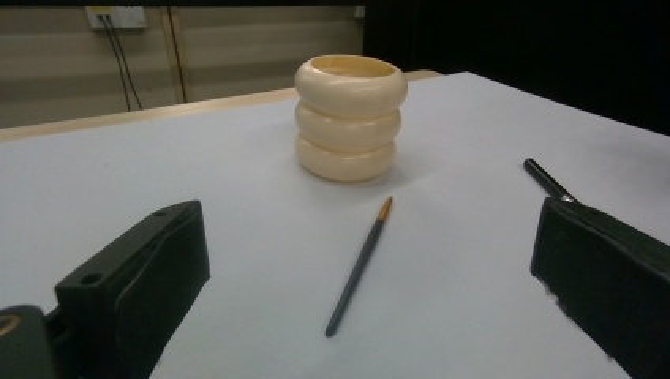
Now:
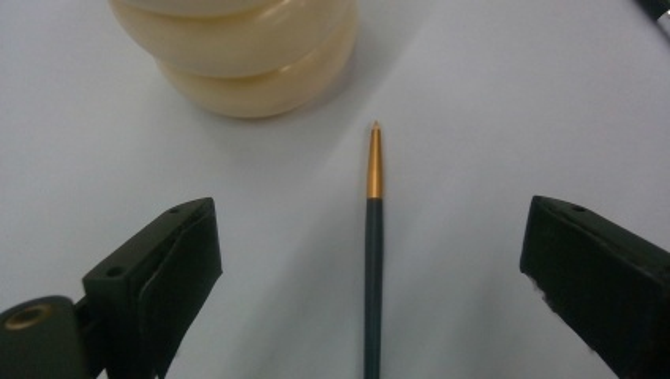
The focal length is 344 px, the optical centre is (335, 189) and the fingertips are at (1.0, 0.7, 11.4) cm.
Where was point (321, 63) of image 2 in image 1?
[371, 163]
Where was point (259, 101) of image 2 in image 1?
[336, 166]
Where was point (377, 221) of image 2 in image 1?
[377, 231]
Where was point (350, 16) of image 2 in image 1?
[392, 147]
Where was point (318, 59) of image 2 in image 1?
[370, 159]
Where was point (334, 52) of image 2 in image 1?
[379, 161]
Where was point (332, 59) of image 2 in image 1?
[377, 164]
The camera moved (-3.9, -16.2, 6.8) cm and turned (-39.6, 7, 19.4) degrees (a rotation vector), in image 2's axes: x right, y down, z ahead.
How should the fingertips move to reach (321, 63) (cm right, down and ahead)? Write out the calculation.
Match in image 1: (371, 163)
Lens distortion: small
Without the rotation = (371, 163) rotated by (39.6, -7, -19.4) degrees = (266, -144)
Disparity in y = -144 - 63 = -207 px
Pixels from centre = -144 - 189 = -333 px
Depth = (focal length × move down - pixels from centre × move ahead) / disparity = (344 × (-16.2) - (-333) × 6.8) / (-207) = (-5572.8 - (-2264.4)) / (-207) = -3308.4 / (-207) = 16.0 cm
Right of the camera = (x - centre x) × depth / focal length = (321 - 335) × 16.0 / 344 = -0.7 cm
Down from the camera = (y - centre y) × depth / focal length = (63 - 189) × 16.0 / 344 = -5.9 cm
From the fingertips = (right, down, depth) - fingertips = (-0.7, -5.9, 16.0) - (1.0, 0.7, 11.4) = (-1.7, -6.6, 4.6) cm
Between the fingers? no
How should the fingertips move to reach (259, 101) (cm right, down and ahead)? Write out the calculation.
Match in image 1: (336, 166)
Lens distortion: small
Without the rotation = (336, 166) rotated by (39.6, -7, -19.4) degrees = (223, -122)
Disparity in y = -122 - 101 = -223 px
Pixels from centre = -122 - 189 = -311 px
Depth = (focal length × move down - pixels from centre × move ahead) / disparity = (344 × (-16.2) - (-311) × 6.8) / (-223) = (-5572.8 - (-2114.8)) / (-223) = -3458 / (-223) = 15.5 cm
Right of the camera = (x - centre x) × depth / focal length = (259 - 335) × 15.5 / 344 = -3.4 cm
Down from the camera = (y - centre y) × depth / focal length = (101 - 189) × 15.5 / 344 = -4.0 cm
From the fingertips = (right, down, depth) - fingertips = (-3.4, -4.0, 15.5) - (1.0, 0.7, 11.4) = (-4.4, -4.7, 4.1) cm
Between the fingers? no
